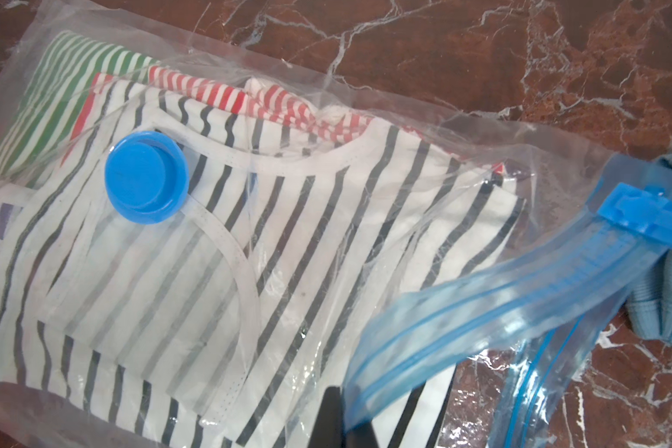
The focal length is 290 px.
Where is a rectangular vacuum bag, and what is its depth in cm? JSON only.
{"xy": [44, 29], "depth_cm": 26.7}
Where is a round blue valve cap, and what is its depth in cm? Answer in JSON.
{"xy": [147, 178], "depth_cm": 16.4}
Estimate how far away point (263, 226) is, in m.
0.181
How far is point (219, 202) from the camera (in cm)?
18.1
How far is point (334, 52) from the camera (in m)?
0.241
